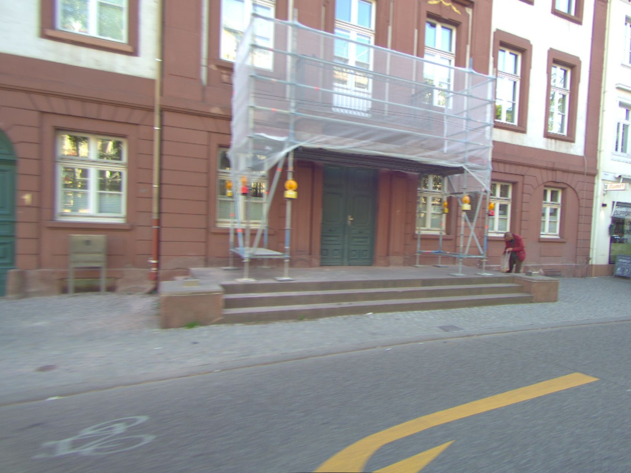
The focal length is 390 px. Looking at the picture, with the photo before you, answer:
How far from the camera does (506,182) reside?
1232 centimetres

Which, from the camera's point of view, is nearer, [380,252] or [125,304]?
[125,304]

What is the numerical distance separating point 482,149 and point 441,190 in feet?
5.57

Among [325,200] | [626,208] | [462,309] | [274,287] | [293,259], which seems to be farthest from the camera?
[626,208]

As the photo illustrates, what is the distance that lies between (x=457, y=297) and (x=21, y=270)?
822 cm

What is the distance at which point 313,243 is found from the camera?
30.3 feet

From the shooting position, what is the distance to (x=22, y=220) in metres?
7.35

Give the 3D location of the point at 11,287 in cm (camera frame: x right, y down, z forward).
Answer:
(-540, 87, 724)

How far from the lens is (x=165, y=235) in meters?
8.02

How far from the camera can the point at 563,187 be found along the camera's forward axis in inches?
513

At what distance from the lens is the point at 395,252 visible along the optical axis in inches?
394

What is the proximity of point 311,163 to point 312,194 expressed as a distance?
0.68m

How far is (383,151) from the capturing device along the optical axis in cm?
775

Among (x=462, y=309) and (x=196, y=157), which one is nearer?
(x=462, y=309)

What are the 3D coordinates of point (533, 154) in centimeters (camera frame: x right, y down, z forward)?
(711, -257, 1229)

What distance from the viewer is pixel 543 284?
8.71 metres

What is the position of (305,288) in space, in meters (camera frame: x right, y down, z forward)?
(-0.18, 0.91, 7.07)

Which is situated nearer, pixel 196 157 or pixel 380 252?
pixel 196 157

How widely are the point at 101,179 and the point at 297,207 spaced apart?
4131mm

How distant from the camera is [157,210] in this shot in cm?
808

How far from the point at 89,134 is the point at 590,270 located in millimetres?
15842

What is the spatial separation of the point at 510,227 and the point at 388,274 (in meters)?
6.47

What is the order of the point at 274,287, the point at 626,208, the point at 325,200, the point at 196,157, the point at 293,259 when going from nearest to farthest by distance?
the point at 274,287
the point at 196,157
the point at 293,259
the point at 325,200
the point at 626,208
